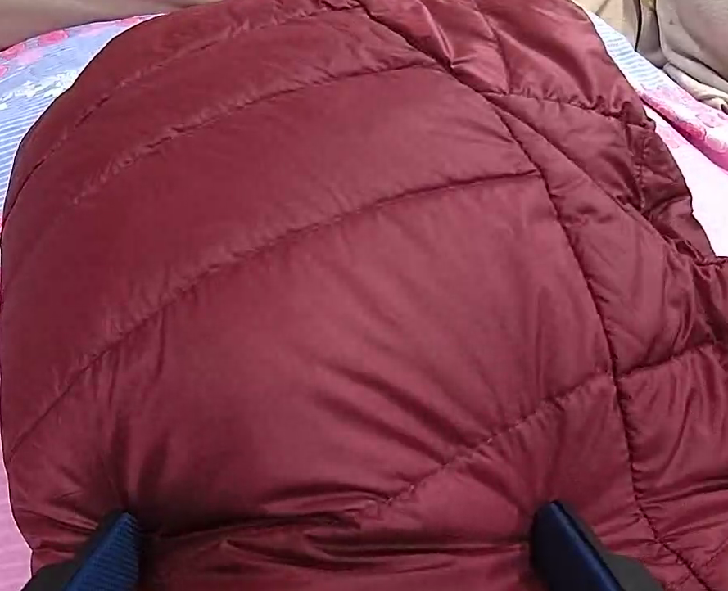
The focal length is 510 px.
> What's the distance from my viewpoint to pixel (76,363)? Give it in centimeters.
10.7 centimetres
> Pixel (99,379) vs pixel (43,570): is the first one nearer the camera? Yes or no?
no
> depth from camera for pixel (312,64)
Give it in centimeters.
14.9 centimetres
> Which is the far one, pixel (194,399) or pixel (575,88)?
pixel (575,88)
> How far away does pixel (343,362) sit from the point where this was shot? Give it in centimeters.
10.3 centimetres
